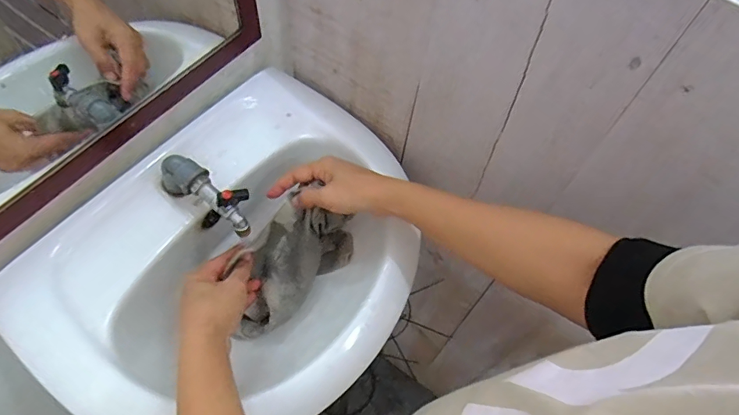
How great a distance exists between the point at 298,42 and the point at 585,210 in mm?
411

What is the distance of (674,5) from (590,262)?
0.651 feet

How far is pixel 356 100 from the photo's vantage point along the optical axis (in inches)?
24.60

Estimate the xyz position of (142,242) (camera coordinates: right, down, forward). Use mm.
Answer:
(-239, 37, 494)

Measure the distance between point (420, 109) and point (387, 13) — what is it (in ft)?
0.384

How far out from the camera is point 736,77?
1.102ft

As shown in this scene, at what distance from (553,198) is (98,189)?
0.503 m

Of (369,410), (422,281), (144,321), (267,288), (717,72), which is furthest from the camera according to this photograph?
(369,410)

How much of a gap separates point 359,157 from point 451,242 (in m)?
0.189

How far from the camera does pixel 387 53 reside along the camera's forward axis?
53.3cm

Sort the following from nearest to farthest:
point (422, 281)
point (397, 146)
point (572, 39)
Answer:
point (572, 39)
point (397, 146)
point (422, 281)

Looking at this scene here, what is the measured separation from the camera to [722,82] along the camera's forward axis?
34.4 centimetres

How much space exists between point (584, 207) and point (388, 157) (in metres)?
0.242

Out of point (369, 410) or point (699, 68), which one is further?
point (369, 410)

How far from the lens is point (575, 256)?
394mm

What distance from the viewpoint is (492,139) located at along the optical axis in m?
0.524

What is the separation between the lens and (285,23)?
1.983 ft

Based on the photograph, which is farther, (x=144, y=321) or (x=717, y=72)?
(x=144, y=321)

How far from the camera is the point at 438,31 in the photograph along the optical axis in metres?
0.471

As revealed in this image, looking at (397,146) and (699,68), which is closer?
(699,68)

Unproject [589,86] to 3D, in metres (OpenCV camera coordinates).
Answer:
(0.194, -0.106, 0.413)

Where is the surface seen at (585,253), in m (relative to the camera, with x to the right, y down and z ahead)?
(0.180, 0.038, 0.391)

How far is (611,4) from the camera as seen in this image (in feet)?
1.151
